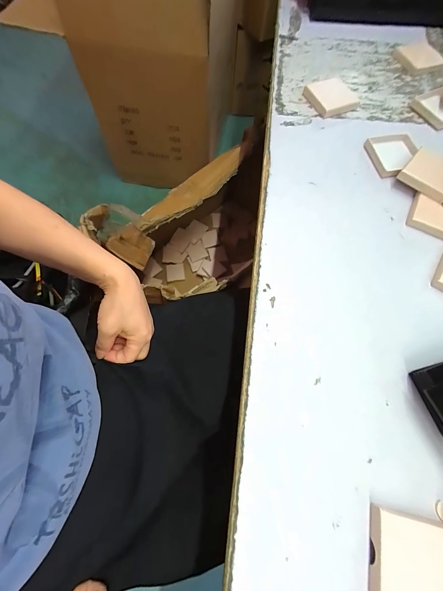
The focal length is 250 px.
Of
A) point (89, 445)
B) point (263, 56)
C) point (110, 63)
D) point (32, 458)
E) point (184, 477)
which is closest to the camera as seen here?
point (32, 458)

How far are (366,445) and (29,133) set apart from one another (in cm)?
197.8

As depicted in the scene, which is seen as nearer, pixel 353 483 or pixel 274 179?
pixel 353 483

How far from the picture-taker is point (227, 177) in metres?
0.811

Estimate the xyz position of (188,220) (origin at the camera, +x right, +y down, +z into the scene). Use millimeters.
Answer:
(-151, -339, 1142)

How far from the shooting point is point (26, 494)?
180 millimetres

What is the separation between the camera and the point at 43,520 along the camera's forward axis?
19.0 centimetres

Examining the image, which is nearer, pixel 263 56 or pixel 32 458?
pixel 32 458

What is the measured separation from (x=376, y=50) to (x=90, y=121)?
5.414 ft

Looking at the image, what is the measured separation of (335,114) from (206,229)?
0.780m

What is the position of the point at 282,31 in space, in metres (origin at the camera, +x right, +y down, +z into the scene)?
(0.129, -0.561, 0.535)

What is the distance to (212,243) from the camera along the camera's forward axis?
3.901 ft

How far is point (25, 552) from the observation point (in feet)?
0.607

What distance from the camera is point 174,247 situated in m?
1.140

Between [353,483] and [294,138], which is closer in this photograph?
[353,483]

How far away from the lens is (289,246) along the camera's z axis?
0.350 meters

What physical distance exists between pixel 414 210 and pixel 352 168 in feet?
0.380

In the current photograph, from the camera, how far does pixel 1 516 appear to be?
0.151m

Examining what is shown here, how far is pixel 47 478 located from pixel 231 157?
873 millimetres

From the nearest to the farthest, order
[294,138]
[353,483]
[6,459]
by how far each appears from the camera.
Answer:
[6,459], [353,483], [294,138]

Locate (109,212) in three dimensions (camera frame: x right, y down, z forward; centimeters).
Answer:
(-31.5, -23.5, 70.9)

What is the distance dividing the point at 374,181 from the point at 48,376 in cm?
50.7

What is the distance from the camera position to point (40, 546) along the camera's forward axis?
0.646 feet
